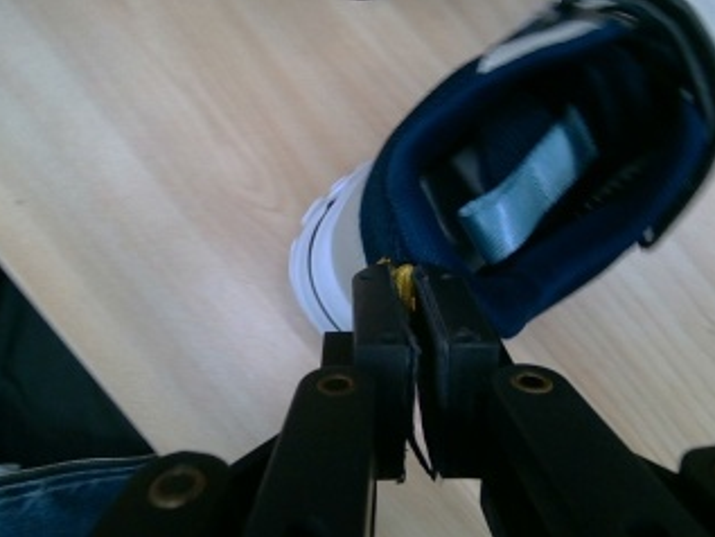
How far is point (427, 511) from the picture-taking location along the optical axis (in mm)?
231

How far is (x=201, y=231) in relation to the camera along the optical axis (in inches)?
8.85

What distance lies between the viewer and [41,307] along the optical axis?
0.228 meters

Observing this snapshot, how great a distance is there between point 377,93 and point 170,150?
0.097 meters

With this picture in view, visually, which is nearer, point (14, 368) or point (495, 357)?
point (495, 357)

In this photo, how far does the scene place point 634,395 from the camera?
225 millimetres

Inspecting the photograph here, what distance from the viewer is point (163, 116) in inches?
8.73

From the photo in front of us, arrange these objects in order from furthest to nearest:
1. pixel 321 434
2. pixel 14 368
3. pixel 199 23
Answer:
1. pixel 14 368
2. pixel 199 23
3. pixel 321 434

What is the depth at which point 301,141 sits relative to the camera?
0.725 feet

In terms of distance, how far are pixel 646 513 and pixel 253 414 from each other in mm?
202

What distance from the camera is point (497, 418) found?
2.67 inches

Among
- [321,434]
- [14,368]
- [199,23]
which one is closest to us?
[321,434]

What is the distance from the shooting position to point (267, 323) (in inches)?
8.93

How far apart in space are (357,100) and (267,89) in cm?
4.1

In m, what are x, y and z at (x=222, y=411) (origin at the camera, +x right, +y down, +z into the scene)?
(-0.063, 0.067, 0.230)

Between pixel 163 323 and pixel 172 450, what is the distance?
0.060 meters

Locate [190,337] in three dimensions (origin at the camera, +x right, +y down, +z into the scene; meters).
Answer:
(-0.077, 0.032, 0.228)

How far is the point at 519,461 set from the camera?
0.060 metres

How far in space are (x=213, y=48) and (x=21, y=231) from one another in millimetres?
122

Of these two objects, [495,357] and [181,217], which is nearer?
[495,357]

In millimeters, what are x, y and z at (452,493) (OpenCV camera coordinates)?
(45, 106, 230)

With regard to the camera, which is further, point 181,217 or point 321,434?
point 181,217

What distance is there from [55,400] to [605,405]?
30.5 cm
